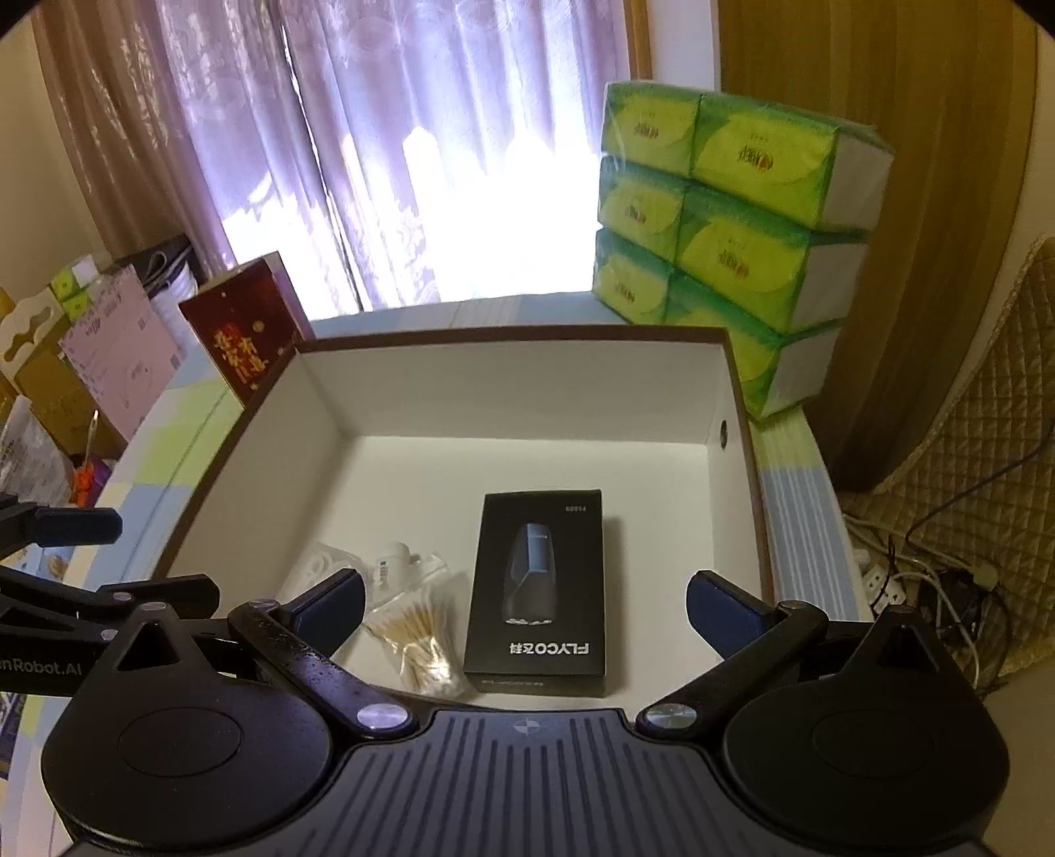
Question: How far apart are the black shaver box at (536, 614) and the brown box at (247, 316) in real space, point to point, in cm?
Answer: A string stretched from the black shaver box at (536, 614) to the brown box at (247, 316) would measure 38.6 centimetres.

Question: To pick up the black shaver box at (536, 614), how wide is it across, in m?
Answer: A grasp on the black shaver box at (536, 614) requires a jaw opening of about 0.078 metres.

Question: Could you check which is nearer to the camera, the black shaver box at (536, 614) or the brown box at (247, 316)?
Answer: For the black shaver box at (536, 614) versus the brown box at (247, 316), closer to the camera is the black shaver box.

